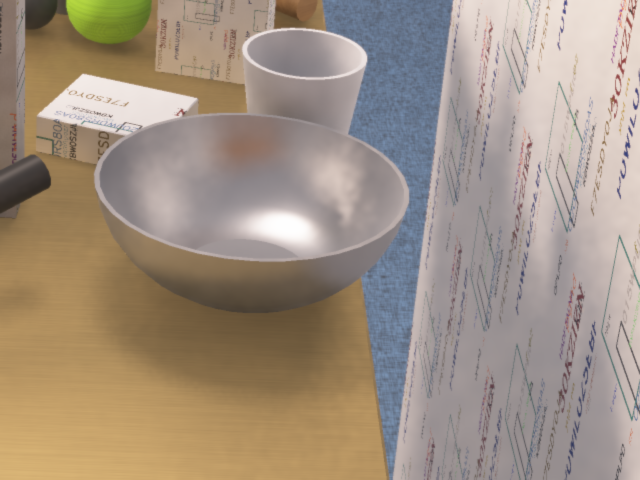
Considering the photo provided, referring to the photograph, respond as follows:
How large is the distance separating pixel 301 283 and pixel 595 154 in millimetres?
229

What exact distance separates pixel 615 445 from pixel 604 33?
0.254 meters

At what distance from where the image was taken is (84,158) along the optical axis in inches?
47.87

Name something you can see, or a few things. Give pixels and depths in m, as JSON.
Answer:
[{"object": "box", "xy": [103, 116], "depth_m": 1.218}]

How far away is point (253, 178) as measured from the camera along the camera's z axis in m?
1.159

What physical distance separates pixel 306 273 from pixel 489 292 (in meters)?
0.487

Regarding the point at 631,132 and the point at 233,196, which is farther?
the point at 233,196

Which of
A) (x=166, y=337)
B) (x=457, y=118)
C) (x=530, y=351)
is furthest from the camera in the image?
(x=457, y=118)

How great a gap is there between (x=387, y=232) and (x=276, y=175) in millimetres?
142

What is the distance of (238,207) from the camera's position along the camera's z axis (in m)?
1.153

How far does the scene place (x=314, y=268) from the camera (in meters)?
1.010

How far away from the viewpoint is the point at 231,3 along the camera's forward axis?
1.315 metres

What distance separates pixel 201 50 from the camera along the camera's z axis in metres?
1.337

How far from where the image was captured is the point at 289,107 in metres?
1.167

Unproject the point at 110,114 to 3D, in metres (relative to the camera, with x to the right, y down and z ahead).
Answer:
(-0.139, -0.083, 1.222)

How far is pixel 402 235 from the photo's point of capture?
106.53 inches

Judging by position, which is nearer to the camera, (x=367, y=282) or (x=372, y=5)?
(x=367, y=282)

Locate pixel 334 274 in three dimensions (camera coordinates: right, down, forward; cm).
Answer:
(0.8, 1.9, 102.2)
